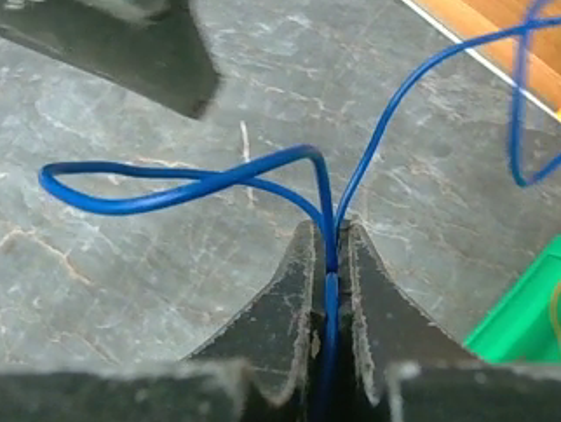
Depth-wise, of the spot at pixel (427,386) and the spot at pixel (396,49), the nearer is the spot at pixel (427,386).
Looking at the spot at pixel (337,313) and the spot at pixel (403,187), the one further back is the spot at pixel (403,187).
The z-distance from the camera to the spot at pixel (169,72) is 182 mm.
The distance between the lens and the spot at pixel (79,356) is 447 mm.
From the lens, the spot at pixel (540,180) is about 414 mm away.
